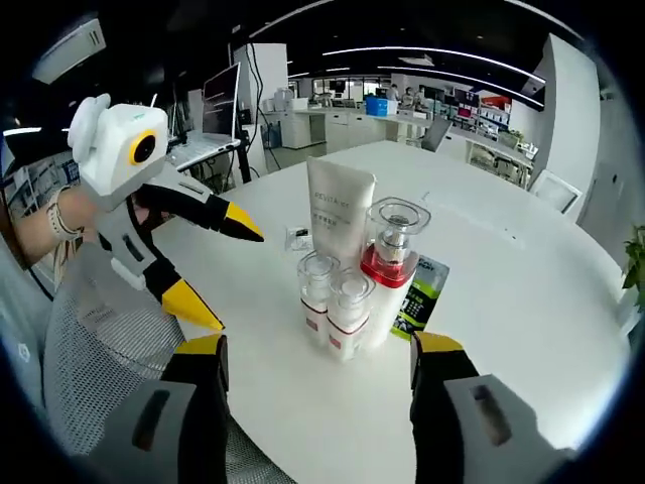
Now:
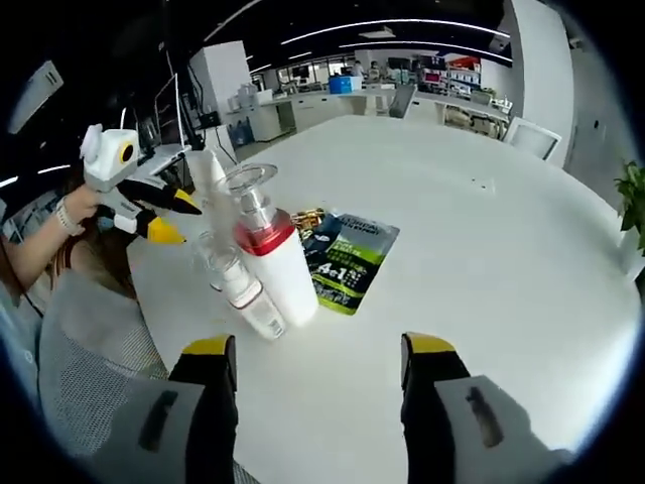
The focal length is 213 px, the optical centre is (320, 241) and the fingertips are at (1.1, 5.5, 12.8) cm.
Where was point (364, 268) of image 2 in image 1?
[423, 301]
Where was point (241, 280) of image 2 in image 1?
[362, 308]
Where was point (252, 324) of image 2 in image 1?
[344, 346]
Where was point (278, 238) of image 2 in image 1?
[409, 274]
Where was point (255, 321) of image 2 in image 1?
[350, 344]
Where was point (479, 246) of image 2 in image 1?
[509, 292]
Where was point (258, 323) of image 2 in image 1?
[350, 346]
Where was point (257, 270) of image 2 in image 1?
[381, 301]
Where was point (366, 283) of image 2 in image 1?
[426, 315]
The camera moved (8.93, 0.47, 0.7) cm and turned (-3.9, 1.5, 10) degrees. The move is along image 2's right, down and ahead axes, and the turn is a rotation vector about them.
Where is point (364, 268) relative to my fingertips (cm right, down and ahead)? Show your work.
Match in image 1: (423, 301)
Lens distortion: too large to triangulate
Depth ≈ 25.6 cm
Right of the camera = (x - centre x) · depth / focal length = (364 - 320) · 25.6 / 213 = 5.3 cm
Down from the camera = (y - centre y) · depth / focal length = (268 - 241) · 25.6 / 213 = 3.2 cm
From the fingertips = (right, down, depth) - fingertips = (5.3, 3.2, 25.6) - (1.1, 5.5, 12.8) = (4.2, -2.3, 12.8) cm
Between the fingers? no
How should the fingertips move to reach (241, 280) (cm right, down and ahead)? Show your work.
Match in image 1: (362, 308)
Lens distortion: small
Corrected for the turn = (362, 308) rotated by (3.9, -1.5, -10) degrees = (365, 285)
Parallax in x = 365 - 241 = 124 px
Pixels from centre = 365 - 320 = 45 px
Depth = (focal length · move right - pixels from centre · move ahead) / parallax = (213 · 8.93 - 45 · 0.7) / 124 = (1902.09 - 31.5) / 124 = 1870.59 / 124 = 15.1 cm
Right of the camera ≈ -5.9 cm
Down from the camera ≈ 2.9 cm
From the fingertips = (right, down, depth) - fingertips = (-5.9, 2.9, 15.1) - (1.1, 5.5, 12.8) = (-7.0, -2.6, 2.3) cm
Between the fingers? no
